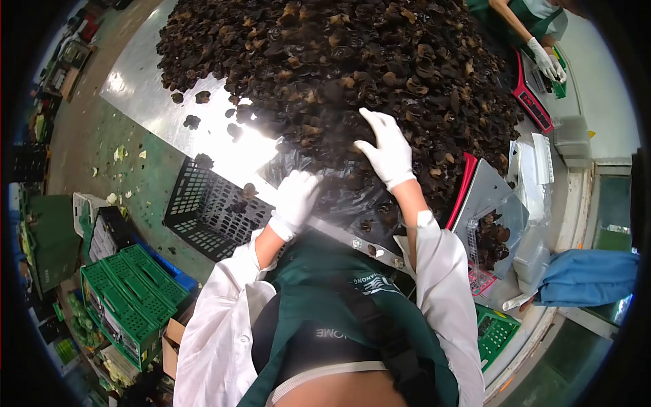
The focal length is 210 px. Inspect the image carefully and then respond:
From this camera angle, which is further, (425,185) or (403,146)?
(425,185)

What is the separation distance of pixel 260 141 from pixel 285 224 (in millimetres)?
206

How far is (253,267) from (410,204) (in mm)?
291

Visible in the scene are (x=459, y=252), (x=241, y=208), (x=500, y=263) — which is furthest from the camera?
(x=241, y=208)

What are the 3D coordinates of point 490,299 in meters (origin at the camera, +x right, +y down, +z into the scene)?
(0.586, 0.356, 0.518)

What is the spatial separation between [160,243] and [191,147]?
1.381 m

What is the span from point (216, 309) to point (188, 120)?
0.440 metres

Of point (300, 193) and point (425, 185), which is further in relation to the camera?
point (425, 185)

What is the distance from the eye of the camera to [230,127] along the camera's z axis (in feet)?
1.437

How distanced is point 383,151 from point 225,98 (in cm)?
40.9

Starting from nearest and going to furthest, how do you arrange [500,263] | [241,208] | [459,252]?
1. [459,252]
2. [500,263]
3. [241,208]

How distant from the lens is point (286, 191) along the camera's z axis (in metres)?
0.387

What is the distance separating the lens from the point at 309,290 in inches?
9.59

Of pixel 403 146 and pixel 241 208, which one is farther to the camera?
pixel 241 208

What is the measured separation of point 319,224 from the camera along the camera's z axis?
46.5 cm

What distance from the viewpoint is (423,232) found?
303 mm

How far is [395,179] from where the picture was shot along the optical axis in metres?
0.319

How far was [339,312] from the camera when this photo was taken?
0.679ft

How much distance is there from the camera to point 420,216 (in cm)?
30.7

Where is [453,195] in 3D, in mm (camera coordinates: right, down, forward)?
(308, -13, 447)

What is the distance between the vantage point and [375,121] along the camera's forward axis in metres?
0.327

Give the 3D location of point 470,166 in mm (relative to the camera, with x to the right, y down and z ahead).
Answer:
(337, -82, 406)

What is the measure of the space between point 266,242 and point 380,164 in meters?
0.244
